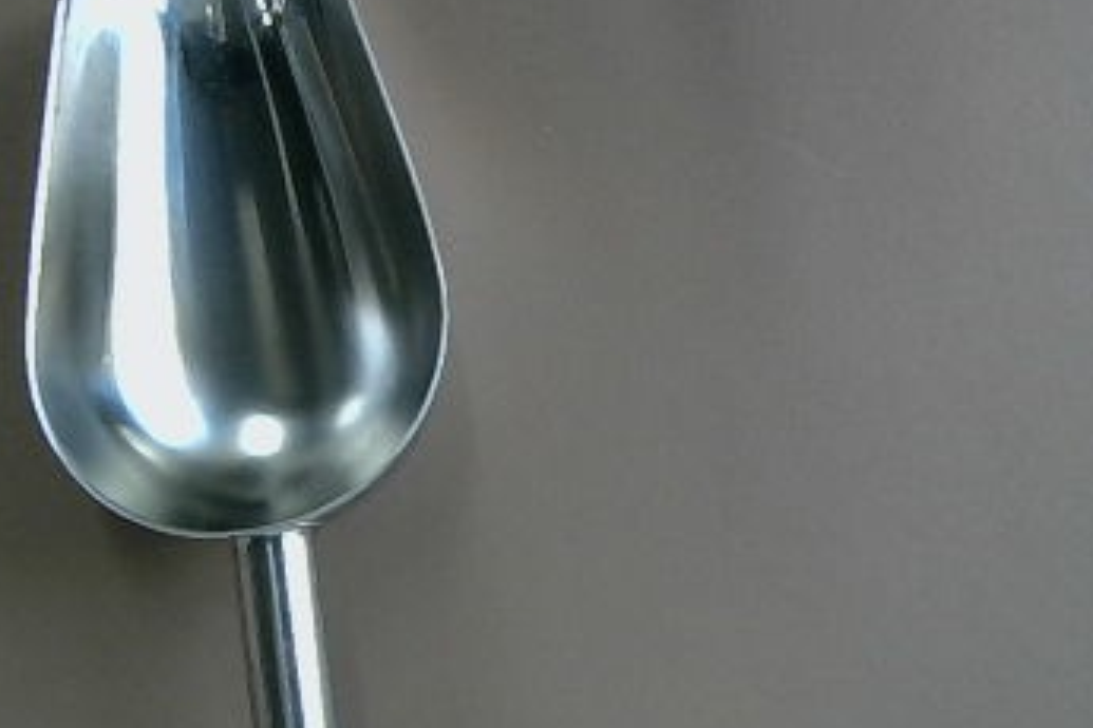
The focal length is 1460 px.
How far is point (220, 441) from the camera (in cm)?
34.5
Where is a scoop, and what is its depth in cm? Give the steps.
Pixel: (236, 286)
Opposite edges: (47, 438), (388, 466)
Apparent size = √((388 - 47)² + (466 - 438)²) = 342 px
True size ≈ 7.7 cm
Depth = focal length · true size / apparent size = 1460 · 7.7 / 342 = 32.9 cm
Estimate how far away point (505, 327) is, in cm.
36.7
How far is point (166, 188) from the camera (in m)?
0.354
